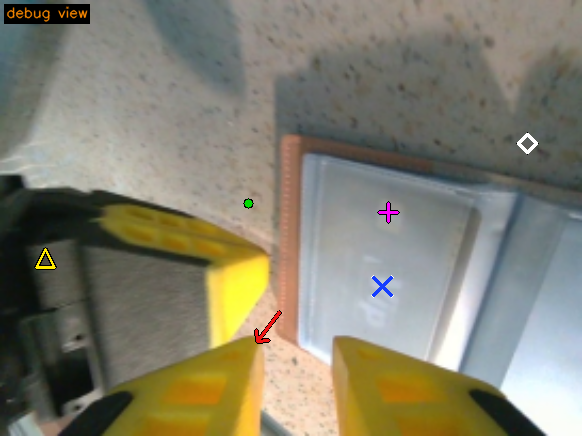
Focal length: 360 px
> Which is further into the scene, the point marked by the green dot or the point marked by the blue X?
the point marked by the green dot
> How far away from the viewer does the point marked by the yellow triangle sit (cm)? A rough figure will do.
around 9 cm
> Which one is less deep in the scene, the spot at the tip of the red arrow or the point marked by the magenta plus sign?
the spot at the tip of the red arrow
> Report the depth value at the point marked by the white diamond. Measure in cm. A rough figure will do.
around 10 cm
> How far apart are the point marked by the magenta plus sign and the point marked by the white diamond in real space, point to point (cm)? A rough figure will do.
around 4 cm
